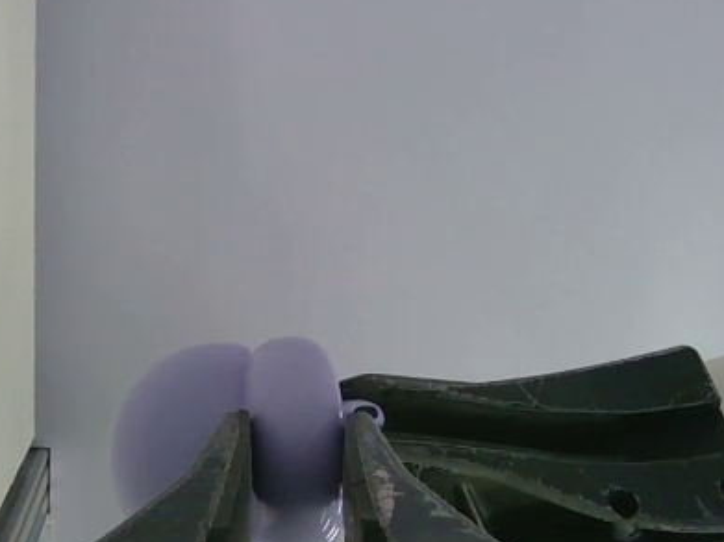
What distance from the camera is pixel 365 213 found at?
76.3cm

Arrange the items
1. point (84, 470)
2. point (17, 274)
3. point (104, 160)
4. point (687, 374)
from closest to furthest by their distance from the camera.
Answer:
1. point (687, 374)
2. point (17, 274)
3. point (104, 160)
4. point (84, 470)

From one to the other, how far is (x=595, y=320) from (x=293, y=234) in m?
0.367

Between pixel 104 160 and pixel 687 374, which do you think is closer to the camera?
pixel 687 374

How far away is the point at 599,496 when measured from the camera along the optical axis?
18.8cm

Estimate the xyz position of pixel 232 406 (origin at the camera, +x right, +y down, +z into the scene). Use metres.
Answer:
(-0.028, 0.029, 0.152)

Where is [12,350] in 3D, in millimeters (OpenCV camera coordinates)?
(-286, 64, 567)

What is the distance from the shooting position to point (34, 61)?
0.656m

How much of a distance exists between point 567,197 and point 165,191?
42.9cm

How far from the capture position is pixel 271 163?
2.395 feet

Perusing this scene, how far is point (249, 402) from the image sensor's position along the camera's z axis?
0.469ft

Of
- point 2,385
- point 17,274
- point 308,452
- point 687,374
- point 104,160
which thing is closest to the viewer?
point 308,452

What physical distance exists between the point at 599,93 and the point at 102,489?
68.3 centimetres

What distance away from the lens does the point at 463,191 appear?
783mm

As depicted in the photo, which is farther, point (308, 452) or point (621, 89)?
point (621, 89)

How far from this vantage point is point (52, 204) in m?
0.687

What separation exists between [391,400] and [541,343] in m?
0.690

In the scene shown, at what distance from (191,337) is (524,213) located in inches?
15.05

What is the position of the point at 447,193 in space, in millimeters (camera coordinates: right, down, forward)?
(88, -81, 779)

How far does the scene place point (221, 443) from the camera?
11.6 cm

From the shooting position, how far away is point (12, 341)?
0.566 metres

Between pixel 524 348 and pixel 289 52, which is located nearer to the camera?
pixel 289 52

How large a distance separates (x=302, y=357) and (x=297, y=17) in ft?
2.031
